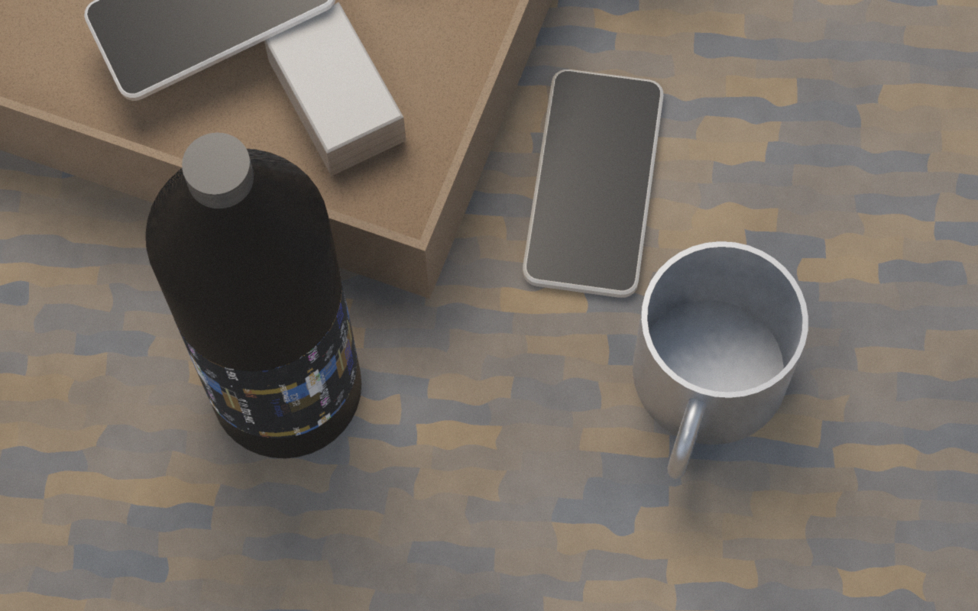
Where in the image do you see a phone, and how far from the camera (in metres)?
(594, 183), 1.245 metres

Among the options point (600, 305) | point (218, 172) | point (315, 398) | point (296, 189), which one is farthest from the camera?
point (600, 305)

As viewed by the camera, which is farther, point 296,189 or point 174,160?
point 174,160

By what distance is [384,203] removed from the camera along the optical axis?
1.248 metres

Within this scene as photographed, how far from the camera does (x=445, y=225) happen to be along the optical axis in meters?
1.195

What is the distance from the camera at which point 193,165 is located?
3.016 feet

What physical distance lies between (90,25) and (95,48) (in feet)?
0.134

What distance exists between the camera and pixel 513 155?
4.139ft

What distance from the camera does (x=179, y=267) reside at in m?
0.968

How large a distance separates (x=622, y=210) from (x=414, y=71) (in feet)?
0.518

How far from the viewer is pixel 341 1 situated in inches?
51.04

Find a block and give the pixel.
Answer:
(335, 89)

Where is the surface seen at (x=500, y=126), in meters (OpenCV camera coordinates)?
(0.007, -0.109, 1.267)

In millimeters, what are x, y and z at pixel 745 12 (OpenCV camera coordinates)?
(160, -182, 1295)

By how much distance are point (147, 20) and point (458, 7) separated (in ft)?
0.631

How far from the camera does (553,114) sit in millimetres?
1262

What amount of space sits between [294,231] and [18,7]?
0.416m

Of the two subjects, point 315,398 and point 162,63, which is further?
point 162,63

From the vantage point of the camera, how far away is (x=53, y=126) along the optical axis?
3.915ft
